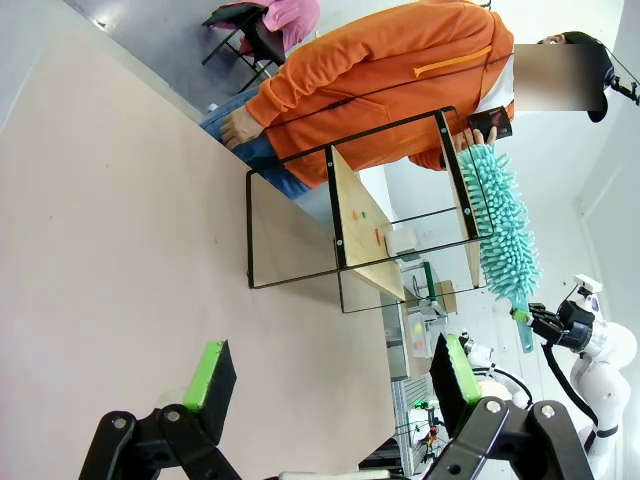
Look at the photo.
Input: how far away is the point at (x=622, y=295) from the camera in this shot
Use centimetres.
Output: It's roughly 271.4 centimetres from the lens.
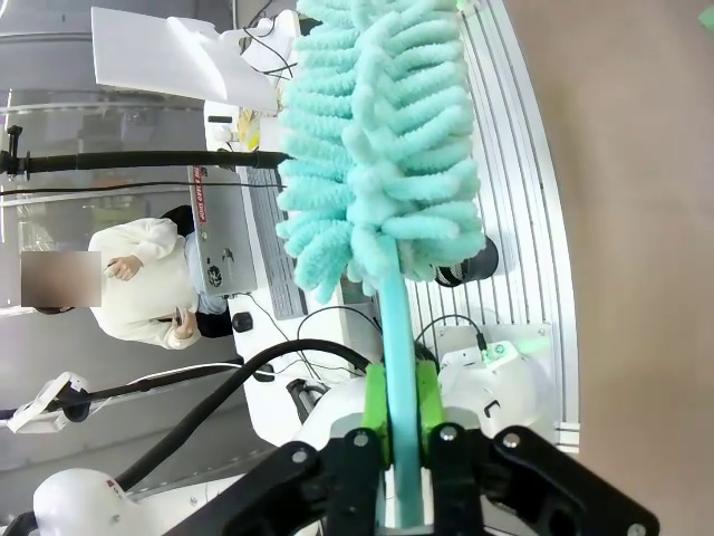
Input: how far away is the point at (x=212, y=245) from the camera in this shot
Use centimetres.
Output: It's roughly 98.4 centimetres from the lens.
